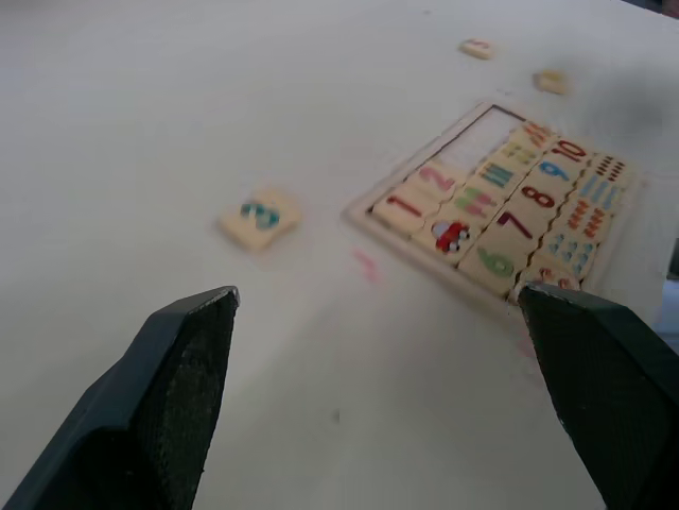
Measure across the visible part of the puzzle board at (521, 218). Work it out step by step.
True size ~ 13.2 cm
Edge pixels: (403, 163), (609, 259)
Apparent size = sqrt((609 - 403)**2 + (259 - 163)**2) = 227 px
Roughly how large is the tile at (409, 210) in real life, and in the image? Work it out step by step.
True size ~ 2.7 cm
Edge pixels: (386, 195), (425, 221)
Apparent size = sqrt((425 - 386)**2 + (221 - 195)**2) = 47 px
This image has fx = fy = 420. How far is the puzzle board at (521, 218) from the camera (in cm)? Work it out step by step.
Depth = focal length * true size / apparent size = 420 * 13.2 / 227 = 24.4 cm
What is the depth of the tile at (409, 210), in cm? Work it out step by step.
Depth = focal length * true size / apparent size = 420 * 2.7 / 47 = 24.1 cm
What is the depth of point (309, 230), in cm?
21.4
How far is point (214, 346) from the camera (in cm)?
8.4
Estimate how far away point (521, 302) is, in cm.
10.1
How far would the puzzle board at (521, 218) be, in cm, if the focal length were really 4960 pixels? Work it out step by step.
Depth = focal length * true size / apparent size = 4960 * 13.2 / 227 = 288.4 cm
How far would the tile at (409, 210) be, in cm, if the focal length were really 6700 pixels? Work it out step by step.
Depth = focal length * true size / apparent size = 6700 * 2.7 / 47 = 384.9 cm
